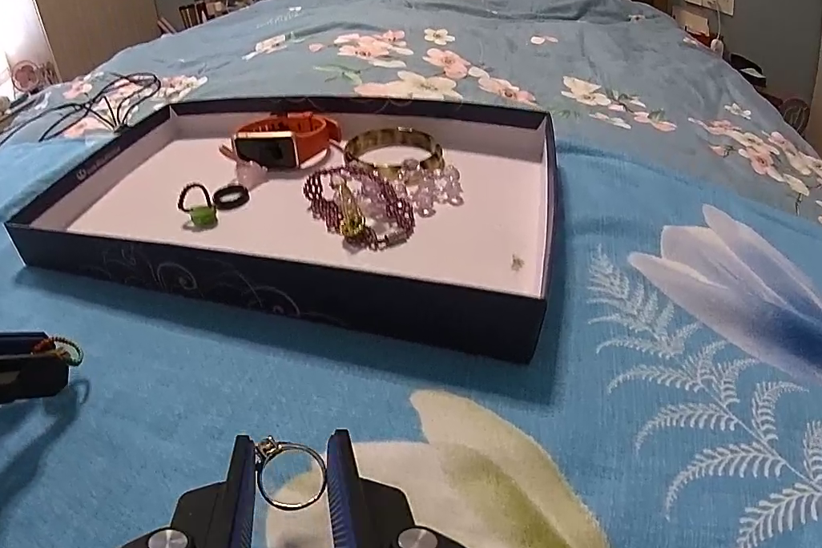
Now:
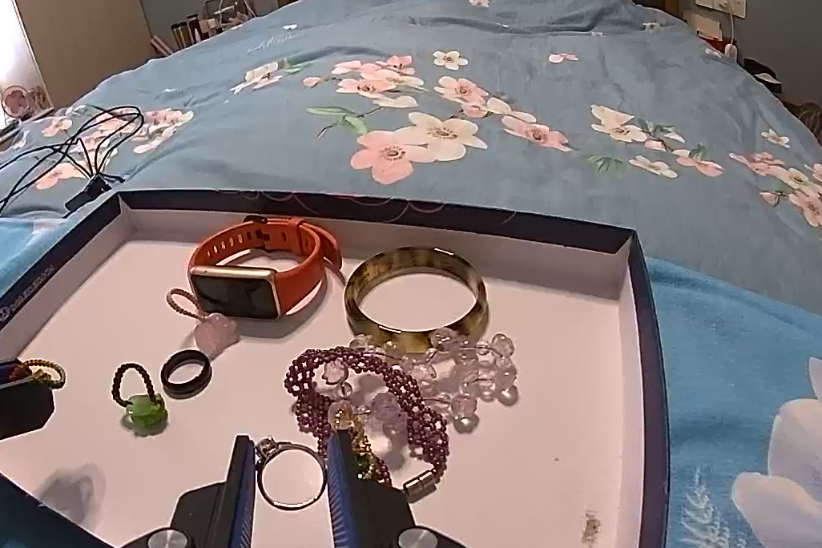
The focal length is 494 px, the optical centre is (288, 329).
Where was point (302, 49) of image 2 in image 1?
[307, 24]
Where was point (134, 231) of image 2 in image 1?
[179, 133]
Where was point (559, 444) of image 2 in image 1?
[492, 224]
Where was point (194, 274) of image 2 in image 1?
[236, 138]
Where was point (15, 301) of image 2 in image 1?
[90, 167]
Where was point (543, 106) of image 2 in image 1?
[519, 75]
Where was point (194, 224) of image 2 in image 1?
[227, 125]
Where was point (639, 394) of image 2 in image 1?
[547, 193]
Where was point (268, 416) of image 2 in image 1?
[291, 214]
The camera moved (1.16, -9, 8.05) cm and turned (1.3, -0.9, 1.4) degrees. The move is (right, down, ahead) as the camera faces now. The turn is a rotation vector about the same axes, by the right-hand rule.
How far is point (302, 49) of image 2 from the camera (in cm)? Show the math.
Match in image 1: (307, 24)
Lens distortion: too large to triangulate
Depth: about 80.3 cm
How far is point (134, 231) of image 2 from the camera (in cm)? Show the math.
Match in image 1: (179, 133)
Lens distortion: too large to triangulate
Depth: about 30.8 cm
